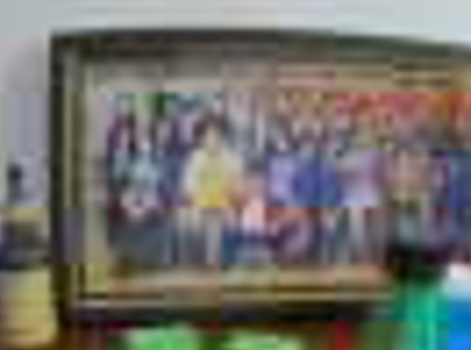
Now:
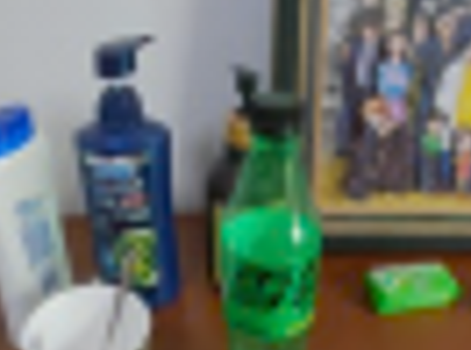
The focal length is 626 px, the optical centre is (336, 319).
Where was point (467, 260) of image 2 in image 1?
[220, 325]
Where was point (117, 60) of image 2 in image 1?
out of view
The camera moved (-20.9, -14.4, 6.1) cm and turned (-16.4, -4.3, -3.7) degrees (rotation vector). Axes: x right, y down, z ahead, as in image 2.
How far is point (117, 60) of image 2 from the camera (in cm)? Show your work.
Same point in image 1: out of view, so can't triangulate
Estimated depth ≈ 41.7 cm
